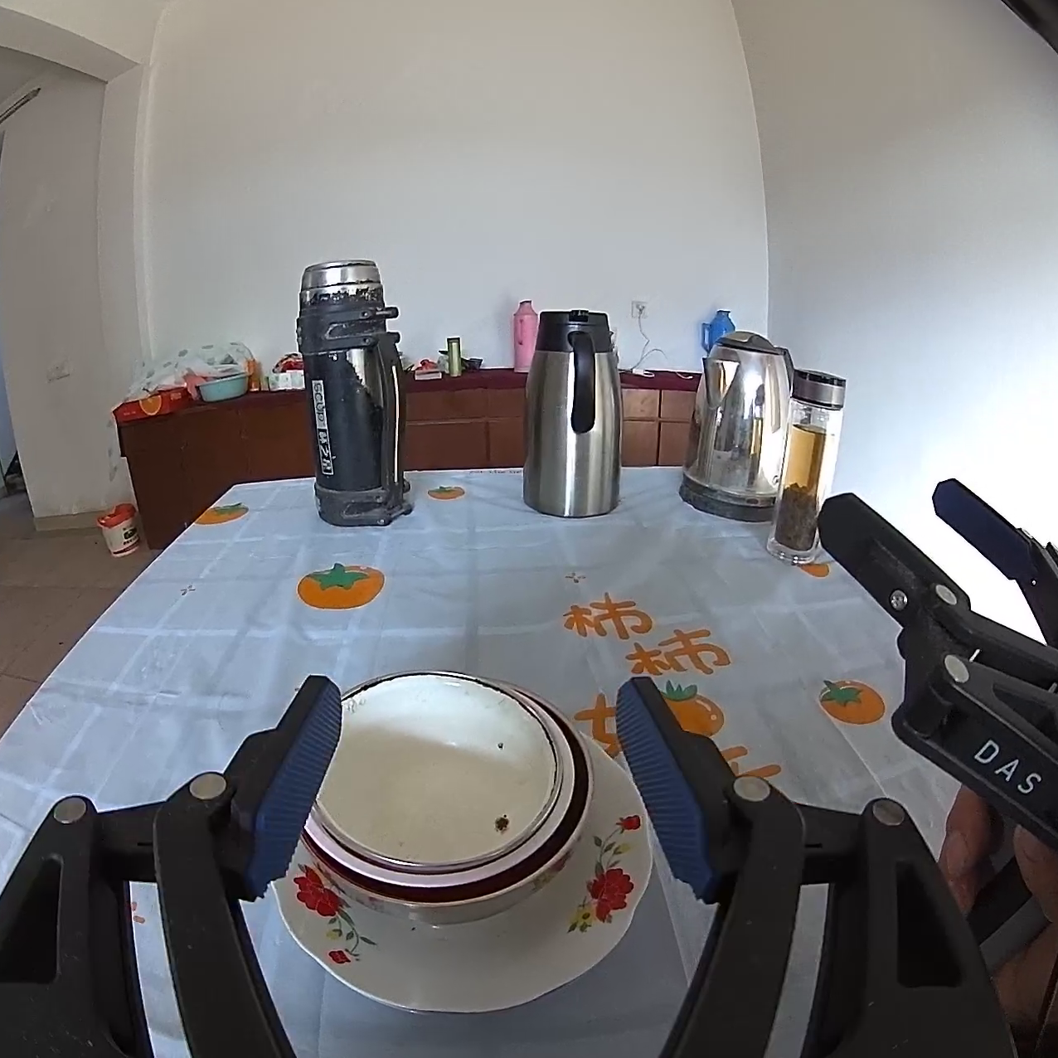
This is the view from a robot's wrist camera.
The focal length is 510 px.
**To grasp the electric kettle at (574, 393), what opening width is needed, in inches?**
approx. 4.7 inches

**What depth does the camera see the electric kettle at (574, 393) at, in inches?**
approx. 21.0 inches

